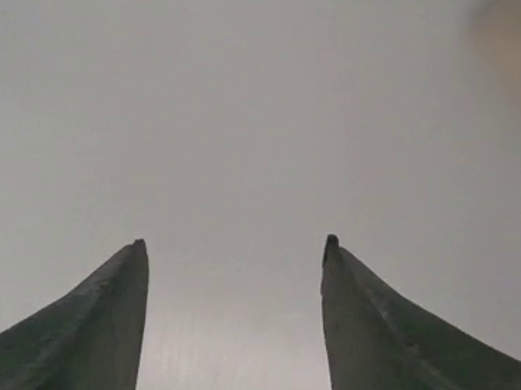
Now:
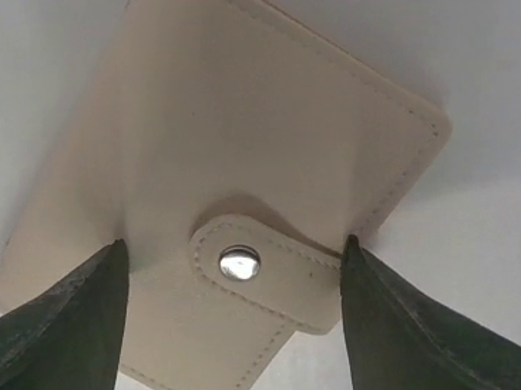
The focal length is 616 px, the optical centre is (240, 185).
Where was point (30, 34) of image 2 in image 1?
out of view
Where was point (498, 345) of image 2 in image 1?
on the gripper
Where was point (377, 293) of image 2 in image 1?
on the gripper
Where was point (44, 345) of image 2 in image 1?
on the gripper
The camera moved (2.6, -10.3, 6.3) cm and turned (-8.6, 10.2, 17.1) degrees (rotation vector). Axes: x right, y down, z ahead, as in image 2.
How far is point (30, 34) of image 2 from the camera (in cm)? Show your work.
In image 1: out of view, so can't triangulate
Estimated depth ≈ 14.7 cm
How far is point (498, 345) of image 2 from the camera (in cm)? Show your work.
In image 1: it moves with the camera, so can't triangulate
Estimated depth ≈ 8.7 cm
